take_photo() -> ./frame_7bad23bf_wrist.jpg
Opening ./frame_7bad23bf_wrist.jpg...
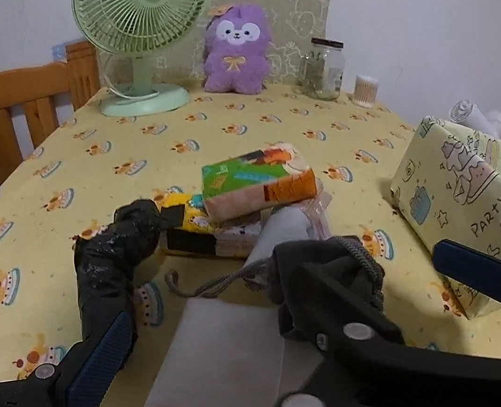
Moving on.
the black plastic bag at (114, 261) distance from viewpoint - 14.0 centimetres.
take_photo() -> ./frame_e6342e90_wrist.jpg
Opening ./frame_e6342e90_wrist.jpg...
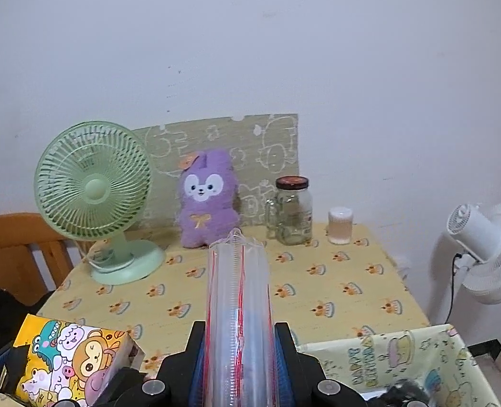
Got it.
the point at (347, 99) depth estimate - 66.1 centimetres.
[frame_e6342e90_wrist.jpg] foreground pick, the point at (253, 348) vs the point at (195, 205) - The point at (253, 348).
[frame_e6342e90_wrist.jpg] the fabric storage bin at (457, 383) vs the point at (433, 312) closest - The fabric storage bin at (457, 383).
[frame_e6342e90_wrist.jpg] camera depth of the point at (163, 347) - 37.3 centimetres.
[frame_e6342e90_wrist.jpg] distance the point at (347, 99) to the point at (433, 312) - 78.0 centimetres.
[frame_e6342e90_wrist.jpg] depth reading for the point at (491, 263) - 55.7 centimetres.
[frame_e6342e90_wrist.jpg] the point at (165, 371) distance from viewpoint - 7.7 centimetres.
